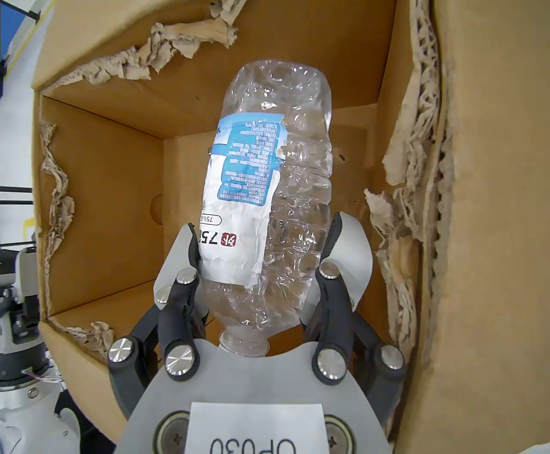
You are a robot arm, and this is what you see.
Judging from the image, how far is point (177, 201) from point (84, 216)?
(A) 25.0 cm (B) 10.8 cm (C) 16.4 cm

(B)

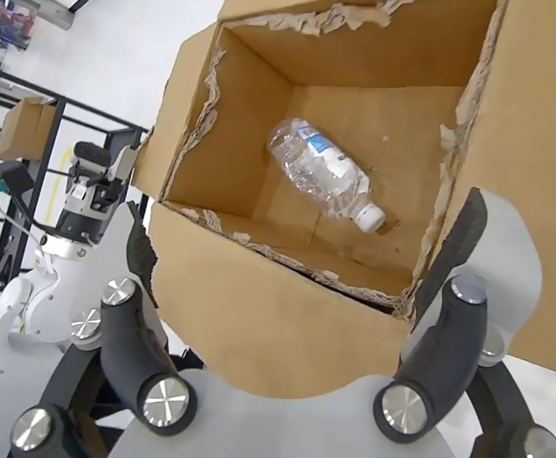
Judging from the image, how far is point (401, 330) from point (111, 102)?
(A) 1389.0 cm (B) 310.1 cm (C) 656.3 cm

(B)

